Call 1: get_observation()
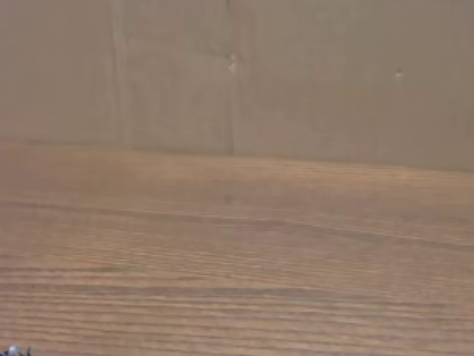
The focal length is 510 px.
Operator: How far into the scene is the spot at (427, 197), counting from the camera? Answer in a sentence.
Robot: Seen from the camera, the spot at (427, 197) lies at a depth of 52.5 cm.
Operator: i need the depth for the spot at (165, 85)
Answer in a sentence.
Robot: The distance from the camera to the spot at (165, 85) is 63.6 cm.
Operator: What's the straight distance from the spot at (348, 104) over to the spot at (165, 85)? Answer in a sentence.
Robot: From the spot at (348, 104) to the spot at (165, 85) it is 22.2 cm.
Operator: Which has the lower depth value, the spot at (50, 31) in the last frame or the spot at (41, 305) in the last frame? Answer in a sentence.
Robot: From the camera's viewpoint, the closer of the spot at (50, 31) in the last frame and the spot at (41, 305) in the last frame is the spot at (41, 305) in the last frame.
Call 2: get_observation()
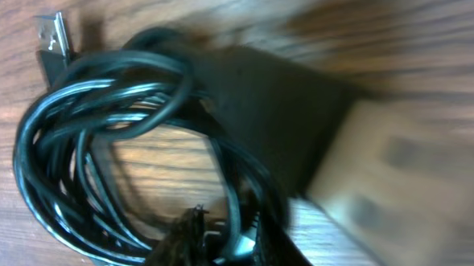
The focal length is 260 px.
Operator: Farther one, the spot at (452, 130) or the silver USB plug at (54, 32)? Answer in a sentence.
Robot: Of the spot at (452, 130) and the silver USB plug at (54, 32), the camera is farther from the silver USB plug at (54, 32).
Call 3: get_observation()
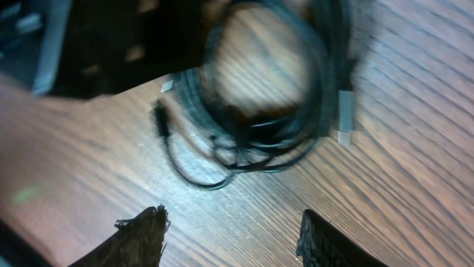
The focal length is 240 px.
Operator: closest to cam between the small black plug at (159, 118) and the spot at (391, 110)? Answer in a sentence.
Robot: Of the small black plug at (159, 118) and the spot at (391, 110), the one in front from the camera's view is the spot at (391, 110).
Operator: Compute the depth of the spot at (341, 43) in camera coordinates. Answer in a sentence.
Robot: The z-distance from the camera to the spot at (341, 43) is 14.3 cm.
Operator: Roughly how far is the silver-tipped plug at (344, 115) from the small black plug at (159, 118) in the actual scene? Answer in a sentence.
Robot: The segment joining the silver-tipped plug at (344, 115) and the small black plug at (159, 118) has a length of 13.7 cm.
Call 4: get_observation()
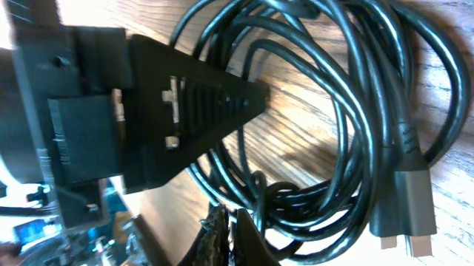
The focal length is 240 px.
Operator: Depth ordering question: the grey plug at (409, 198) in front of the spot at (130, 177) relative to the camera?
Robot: Yes
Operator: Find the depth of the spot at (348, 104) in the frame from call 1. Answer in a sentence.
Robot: Looking through the camera, the spot at (348, 104) in the frame from call 1 is about 58.4 cm away.
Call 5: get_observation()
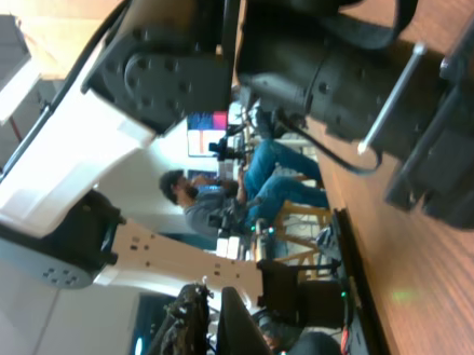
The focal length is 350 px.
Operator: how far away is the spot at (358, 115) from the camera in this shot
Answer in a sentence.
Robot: The camera sees the spot at (358, 115) at a depth of 17.6 cm.
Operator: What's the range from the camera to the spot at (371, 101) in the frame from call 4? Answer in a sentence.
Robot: Along the camera's viewing axis, the spot at (371, 101) in the frame from call 4 is 8.4 cm out.
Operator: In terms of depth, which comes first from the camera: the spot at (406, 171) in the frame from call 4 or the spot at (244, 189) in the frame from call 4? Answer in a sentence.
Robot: Looking at the spot at (406, 171) in the frame from call 4 and the spot at (244, 189) in the frame from call 4, what sits nearer the lens is the spot at (406, 171) in the frame from call 4.
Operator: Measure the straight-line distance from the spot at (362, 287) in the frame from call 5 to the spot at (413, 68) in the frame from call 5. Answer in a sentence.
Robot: The distance separating the spot at (362, 287) in the frame from call 5 and the spot at (413, 68) in the frame from call 5 is roughly 37.3 cm.
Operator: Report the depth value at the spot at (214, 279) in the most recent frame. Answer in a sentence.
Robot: Judging by eye, the spot at (214, 279) in the most recent frame is 42.3 cm from the camera.
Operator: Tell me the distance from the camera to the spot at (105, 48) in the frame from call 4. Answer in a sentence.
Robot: Looking through the camera, the spot at (105, 48) in the frame from call 4 is about 7.3 cm away.
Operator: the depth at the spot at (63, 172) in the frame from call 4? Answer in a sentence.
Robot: Seen from the camera, the spot at (63, 172) in the frame from call 4 lies at a depth of 7.1 cm.
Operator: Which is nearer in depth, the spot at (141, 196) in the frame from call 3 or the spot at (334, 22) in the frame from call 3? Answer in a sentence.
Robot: Between the spot at (141, 196) in the frame from call 3 and the spot at (334, 22) in the frame from call 3, the one that comes first in depth is the spot at (334, 22) in the frame from call 3.
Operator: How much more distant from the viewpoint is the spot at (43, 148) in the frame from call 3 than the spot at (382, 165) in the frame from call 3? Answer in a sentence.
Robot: How much farther the spot at (43, 148) in the frame from call 3 is than the spot at (382, 165) in the frame from call 3 from the camera: 8.8 cm.
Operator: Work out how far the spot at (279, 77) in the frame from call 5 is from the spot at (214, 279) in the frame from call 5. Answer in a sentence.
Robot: A straight line from the spot at (279, 77) in the frame from call 5 to the spot at (214, 279) in the frame from call 5 would be 30.0 cm long.
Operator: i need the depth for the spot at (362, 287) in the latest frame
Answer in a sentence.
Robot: The photo places the spot at (362, 287) in the latest frame at a depth of 46.9 cm.
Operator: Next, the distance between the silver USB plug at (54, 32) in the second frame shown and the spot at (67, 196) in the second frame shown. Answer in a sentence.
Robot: In the real scene, the silver USB plug at (54, 32) in the second frame shown and the spot at (67, 196) in the second frame shown are separated by 7.4 cm, point to point.
